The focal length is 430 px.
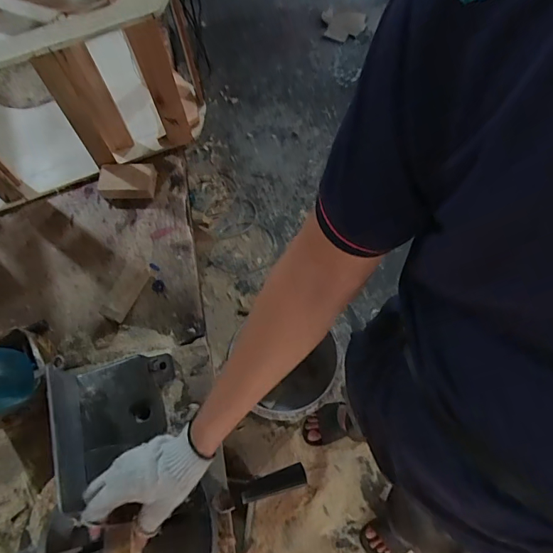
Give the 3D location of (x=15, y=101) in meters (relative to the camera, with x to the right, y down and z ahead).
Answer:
(-0.572, -0.384, 0.935)

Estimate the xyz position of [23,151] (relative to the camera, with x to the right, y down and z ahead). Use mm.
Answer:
(-486, -241, 820)

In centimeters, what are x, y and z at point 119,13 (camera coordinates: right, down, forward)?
(-21.7, -36.5, 59.2)

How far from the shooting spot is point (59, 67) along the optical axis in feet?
2.09

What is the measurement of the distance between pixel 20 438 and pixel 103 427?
0.490ft

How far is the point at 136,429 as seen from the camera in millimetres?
577

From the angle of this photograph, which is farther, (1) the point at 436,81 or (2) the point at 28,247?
(2) the point at 28,247

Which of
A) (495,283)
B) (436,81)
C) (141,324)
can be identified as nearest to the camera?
(436,81)

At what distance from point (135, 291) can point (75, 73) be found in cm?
34.9

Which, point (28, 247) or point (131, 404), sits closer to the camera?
point (131, 404)

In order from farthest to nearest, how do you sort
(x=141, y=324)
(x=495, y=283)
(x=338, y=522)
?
1. (x=338, y=522)
2. (x=141, y=324)
3. (x=495, y=283)

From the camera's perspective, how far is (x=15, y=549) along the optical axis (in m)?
0.57

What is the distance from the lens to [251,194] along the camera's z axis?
1598mm

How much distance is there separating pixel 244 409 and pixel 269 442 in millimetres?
881

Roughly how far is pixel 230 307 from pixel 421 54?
49.98 inches

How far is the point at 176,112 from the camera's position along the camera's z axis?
78.3cm

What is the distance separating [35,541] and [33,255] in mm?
438

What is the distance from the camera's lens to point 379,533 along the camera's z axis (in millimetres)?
1161

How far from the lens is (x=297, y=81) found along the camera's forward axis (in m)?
1.74

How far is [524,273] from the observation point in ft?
0.76

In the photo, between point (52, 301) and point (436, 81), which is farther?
point (52, 301)

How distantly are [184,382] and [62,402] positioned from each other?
167 millimetres

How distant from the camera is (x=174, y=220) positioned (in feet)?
2.51
